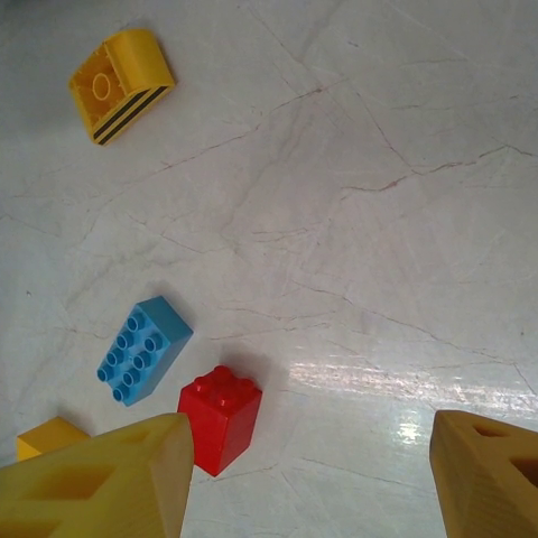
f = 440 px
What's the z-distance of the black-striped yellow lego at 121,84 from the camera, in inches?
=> 8.6
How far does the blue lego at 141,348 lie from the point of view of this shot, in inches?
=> 10.0
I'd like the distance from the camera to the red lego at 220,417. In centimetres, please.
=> 21.6
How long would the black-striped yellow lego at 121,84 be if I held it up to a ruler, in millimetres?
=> 56
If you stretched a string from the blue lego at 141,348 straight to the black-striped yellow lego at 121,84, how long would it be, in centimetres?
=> 14.2
